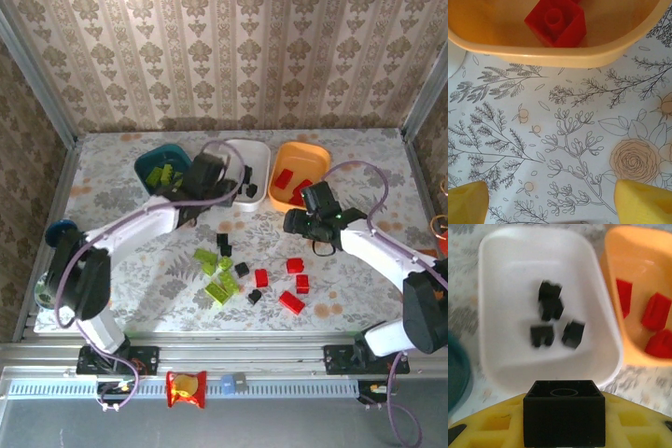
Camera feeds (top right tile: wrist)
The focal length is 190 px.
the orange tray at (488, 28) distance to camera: 19.0 centimetres
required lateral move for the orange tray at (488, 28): Left
